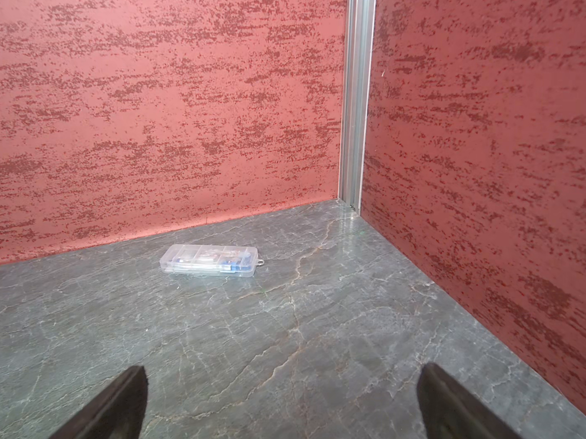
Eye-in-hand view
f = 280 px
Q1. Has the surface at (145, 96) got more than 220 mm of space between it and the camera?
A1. yes

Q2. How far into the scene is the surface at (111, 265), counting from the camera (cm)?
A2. 38.0 cm

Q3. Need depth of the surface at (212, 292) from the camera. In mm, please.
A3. 332 mm

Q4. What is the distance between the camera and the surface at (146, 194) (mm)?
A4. 447 mm

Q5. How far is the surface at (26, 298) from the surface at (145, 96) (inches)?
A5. 11.4 in

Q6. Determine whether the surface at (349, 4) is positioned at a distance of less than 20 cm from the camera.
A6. no

